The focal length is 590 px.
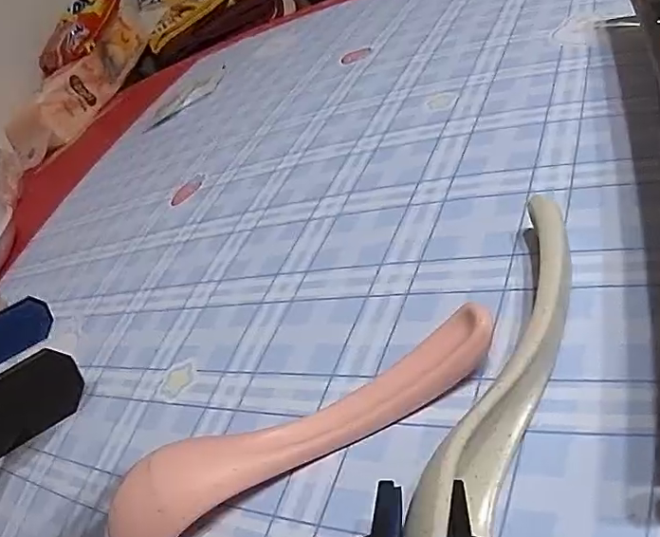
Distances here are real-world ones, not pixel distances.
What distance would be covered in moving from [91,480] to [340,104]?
25.8cm

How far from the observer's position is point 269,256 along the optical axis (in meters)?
0.263

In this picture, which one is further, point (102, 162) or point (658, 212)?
point (102, 162)

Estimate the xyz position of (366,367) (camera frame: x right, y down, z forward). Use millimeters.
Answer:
(12, 32, 184)

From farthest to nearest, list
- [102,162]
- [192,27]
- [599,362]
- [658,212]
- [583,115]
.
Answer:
1. [192,27]
2. [102,162]
3. [583,115]
4. [658,212]
5. [599,362]

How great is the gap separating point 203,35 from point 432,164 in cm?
72.9

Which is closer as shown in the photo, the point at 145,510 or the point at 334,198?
the point at 145,510

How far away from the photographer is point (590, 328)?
6.00 inches

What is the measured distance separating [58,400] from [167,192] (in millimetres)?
276

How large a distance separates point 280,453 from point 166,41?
0.849 metres

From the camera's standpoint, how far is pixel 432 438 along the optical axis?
0.501 feet

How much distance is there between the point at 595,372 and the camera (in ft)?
0.465

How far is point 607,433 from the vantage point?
12.7 cm

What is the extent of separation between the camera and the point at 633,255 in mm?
163

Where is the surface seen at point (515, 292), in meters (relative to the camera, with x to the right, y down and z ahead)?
(0.058, 0.007, 0.177)

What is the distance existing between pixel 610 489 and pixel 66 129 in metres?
0.844

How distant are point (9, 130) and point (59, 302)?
1.984 ft

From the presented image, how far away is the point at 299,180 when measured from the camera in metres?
0.305

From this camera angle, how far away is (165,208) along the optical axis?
37.4 centimetres

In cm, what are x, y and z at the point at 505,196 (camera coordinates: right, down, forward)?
(6.6, -2.8, 21.4)

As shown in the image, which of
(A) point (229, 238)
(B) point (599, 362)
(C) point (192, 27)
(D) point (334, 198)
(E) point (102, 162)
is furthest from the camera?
(C) point (192, 27)

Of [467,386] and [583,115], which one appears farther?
[583,115]

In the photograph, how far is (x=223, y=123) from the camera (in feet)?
1.469
